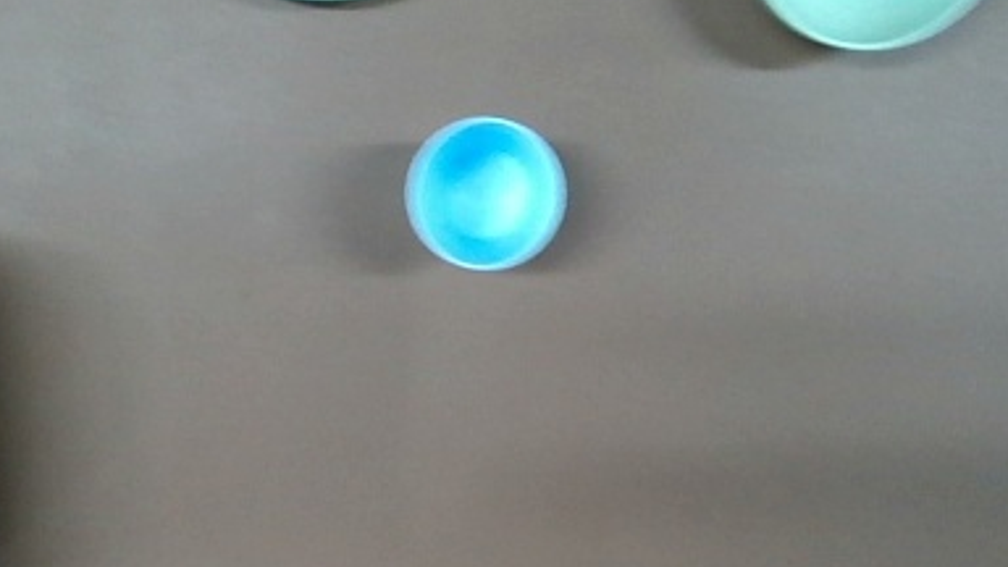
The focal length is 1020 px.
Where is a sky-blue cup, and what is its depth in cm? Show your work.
Position in the image: (484, 182)
Endpoints: (405, 194), (565, 194)
Size in the image = 565 - 405 = 160 px
Actual size ~ 8.5 cm
Depth = focal length * actual size / size in the image = 1020 * 8.5 / 160 = 54.2 cm
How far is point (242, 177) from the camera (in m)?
0.608
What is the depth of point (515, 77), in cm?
58.9
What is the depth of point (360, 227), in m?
0.613
